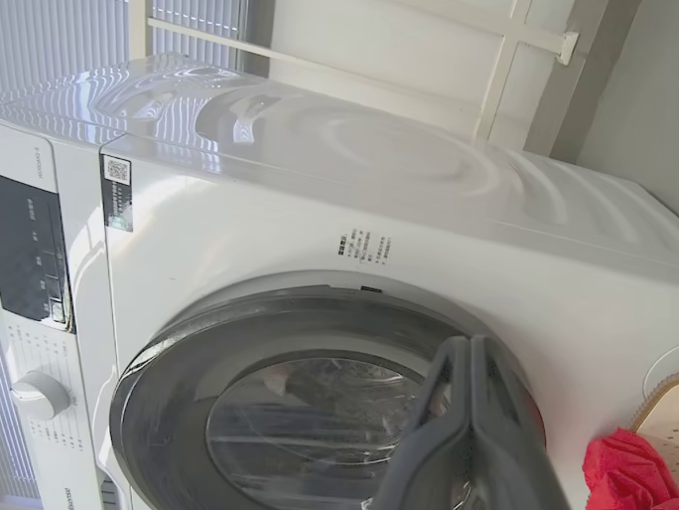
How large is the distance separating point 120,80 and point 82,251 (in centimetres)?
19.2

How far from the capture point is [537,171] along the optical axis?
1.911 feet

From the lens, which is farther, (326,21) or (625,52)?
(326,21)

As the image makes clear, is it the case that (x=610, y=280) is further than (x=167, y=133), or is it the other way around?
(x=167, y=133)

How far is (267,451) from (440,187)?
0.375 meters

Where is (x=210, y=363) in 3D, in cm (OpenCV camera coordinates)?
(-11.3, 9.9, 47.7)

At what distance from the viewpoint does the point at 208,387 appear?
508 mm

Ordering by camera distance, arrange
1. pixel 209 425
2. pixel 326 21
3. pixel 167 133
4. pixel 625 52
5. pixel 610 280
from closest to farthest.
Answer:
pixel 610 280, pixel 167 133, pixel 209 425, pixel 625 52, pixel 326 21

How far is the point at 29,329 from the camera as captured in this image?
1.769 ft

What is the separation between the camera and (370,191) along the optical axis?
1.444 ft

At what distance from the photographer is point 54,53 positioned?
116.8 cm

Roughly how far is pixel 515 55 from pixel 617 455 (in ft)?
2.738

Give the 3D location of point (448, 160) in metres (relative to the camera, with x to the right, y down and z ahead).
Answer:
(0.123, -0.108, 0.547)

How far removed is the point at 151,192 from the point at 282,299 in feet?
0.431

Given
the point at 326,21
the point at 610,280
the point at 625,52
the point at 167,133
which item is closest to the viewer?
the point at 610,280

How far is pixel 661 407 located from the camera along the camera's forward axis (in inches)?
16.78

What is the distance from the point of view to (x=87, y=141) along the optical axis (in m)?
0.427

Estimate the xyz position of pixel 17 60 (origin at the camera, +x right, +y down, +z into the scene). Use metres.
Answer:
(-0.666, -0.409, 1.185)

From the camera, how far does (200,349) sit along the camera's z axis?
0.460m

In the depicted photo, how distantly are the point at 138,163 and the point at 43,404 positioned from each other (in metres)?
0.304

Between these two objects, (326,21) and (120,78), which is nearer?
(120,78)

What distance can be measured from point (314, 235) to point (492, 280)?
6.27 inches

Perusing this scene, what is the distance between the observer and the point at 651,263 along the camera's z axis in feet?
1.383
